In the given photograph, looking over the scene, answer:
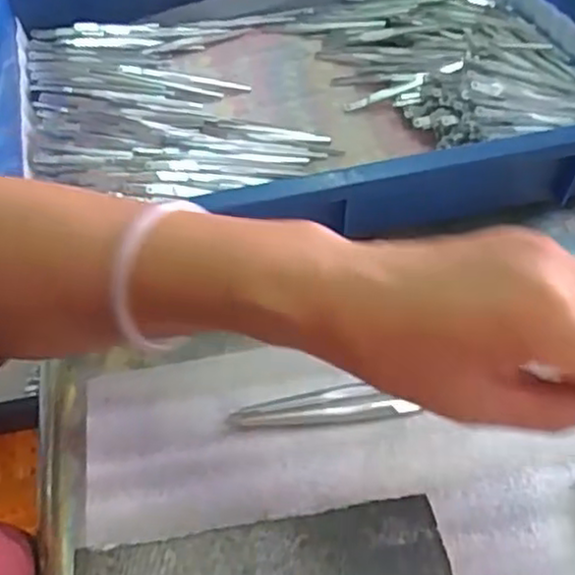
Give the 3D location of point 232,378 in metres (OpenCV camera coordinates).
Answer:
(-0.032, 0.051, 0.408)

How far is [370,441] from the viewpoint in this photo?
0.384 meters

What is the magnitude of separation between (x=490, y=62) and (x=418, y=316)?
323 millimetres

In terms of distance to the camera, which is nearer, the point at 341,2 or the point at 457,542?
the point at 457,542

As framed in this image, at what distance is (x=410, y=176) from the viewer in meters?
0.398

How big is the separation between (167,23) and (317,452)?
38.7cm

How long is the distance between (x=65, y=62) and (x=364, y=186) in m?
0.288

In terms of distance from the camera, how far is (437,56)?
53.2cm

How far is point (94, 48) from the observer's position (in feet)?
1.799

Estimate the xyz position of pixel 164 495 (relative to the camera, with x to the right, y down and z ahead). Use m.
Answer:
(-0.063, 0.105, 0.369)

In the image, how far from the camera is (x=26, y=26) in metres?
0.563

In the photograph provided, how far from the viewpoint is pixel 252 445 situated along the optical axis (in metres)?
0.386

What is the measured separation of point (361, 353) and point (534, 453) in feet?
0.555

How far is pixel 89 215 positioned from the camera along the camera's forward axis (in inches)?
11.72

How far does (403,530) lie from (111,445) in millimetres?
167

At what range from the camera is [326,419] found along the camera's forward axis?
392 mm

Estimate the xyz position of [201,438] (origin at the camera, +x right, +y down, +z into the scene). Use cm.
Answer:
(-4.8, 8.1, 38.9)

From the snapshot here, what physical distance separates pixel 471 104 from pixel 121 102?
25.2 cm

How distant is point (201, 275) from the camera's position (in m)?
0.271
